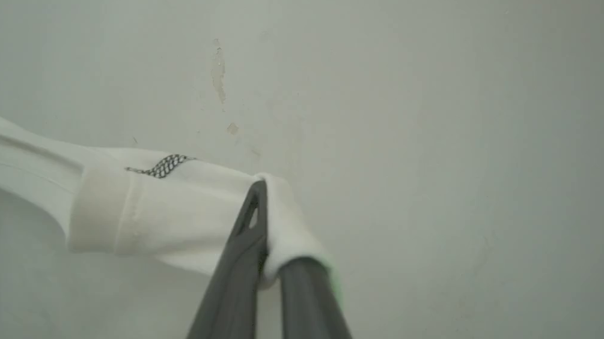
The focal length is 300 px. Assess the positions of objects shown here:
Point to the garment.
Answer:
(158, 206)

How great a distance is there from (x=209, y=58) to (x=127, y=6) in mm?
180

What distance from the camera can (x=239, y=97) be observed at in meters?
0.433

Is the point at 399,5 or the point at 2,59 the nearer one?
the point at 399,5

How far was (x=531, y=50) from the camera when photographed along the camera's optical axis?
0.379 metres

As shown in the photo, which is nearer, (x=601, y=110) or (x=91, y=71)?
(x=601, y=110)

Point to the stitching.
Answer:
[162, 165]

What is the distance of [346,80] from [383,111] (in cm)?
6.6

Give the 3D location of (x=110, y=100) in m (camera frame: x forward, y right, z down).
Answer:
(0.452, -0.316, -0.114)

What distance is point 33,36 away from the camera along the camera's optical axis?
46.1cm

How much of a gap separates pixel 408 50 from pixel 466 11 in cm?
8.6

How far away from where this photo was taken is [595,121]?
37.1cm

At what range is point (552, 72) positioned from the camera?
1.232 ft

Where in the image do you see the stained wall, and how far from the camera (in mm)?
[430,116], 400 mm

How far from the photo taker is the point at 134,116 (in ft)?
1.478

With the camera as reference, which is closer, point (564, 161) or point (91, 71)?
point (564, 161)

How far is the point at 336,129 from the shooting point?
41.6 cm

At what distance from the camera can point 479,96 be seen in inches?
15.35

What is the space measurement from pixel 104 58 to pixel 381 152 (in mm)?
468

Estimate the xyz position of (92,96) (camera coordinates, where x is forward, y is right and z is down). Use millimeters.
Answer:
(455, -351, -121)
